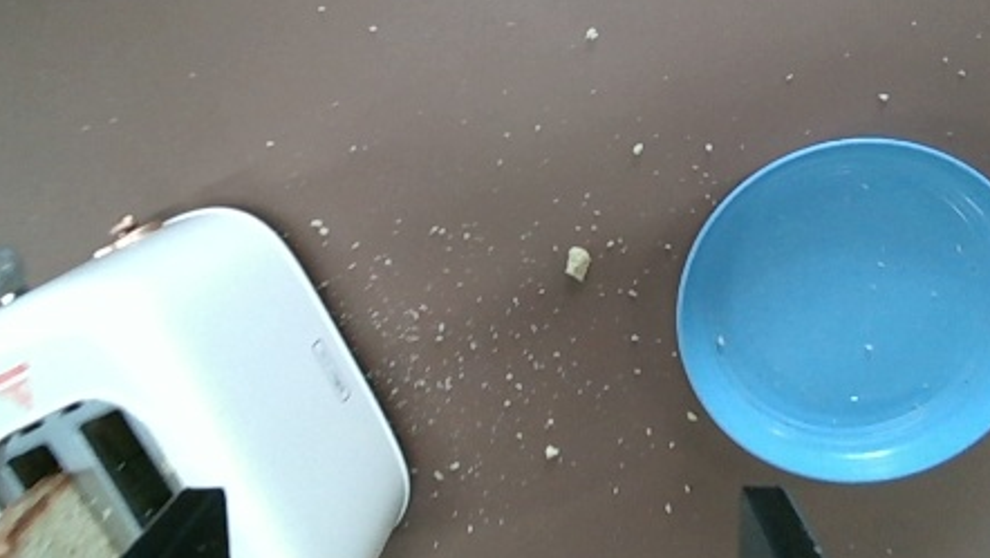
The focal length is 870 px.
**Question:** Would pulling the blue plate near (861,314) to the left bring it closer to the centre of the photo?
A) no
B) yes
**Answer:** B

**Question:** To centre the blue plate near (861,314) in the frame, would a left or right pan of the camera help?
A) right
B) left
**Answer:** A

